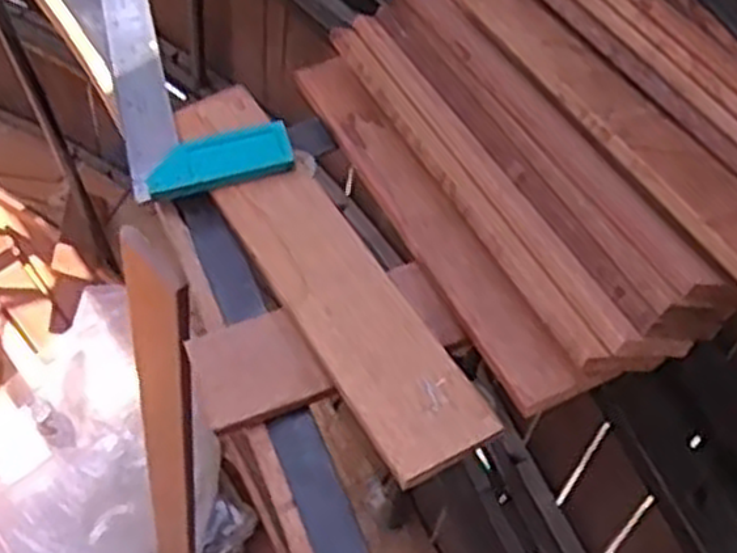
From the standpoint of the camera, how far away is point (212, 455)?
1.258m

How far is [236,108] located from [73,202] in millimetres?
991

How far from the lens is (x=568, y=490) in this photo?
1.060 meters

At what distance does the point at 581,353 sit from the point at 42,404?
1.068 m

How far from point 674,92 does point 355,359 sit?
0.272 metres

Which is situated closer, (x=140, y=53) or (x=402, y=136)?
(x=402, y=136)

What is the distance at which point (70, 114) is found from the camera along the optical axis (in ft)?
5.441

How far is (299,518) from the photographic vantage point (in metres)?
0.550

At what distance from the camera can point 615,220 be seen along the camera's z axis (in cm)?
58.1

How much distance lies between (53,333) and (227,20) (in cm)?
56.1

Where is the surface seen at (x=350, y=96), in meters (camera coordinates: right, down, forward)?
(-0.013, -0.130, 0.701)

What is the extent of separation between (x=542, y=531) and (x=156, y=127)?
641 millimetres

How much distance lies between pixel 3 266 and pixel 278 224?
45.15 inches

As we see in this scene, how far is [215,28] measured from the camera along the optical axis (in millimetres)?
1416

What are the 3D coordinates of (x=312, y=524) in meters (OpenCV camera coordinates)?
(-0.031, 0.138, 0.540)

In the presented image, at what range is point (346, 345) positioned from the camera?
57.9 centimetres

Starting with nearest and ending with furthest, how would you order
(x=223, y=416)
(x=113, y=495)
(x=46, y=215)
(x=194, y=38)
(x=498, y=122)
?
(x=223, y=416), (x=498, y=122), (x=113, y=495), (x=194, y=38), (x=46, y=215)

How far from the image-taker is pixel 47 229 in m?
1.578

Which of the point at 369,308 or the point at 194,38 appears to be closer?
the point at 369,308

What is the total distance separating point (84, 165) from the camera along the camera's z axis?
5.657 ft

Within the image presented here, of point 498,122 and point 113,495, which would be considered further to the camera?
point 113,495

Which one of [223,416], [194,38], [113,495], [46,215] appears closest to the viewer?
[223,416]

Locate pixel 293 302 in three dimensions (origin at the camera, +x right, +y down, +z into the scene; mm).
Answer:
(-46, 16, 594)
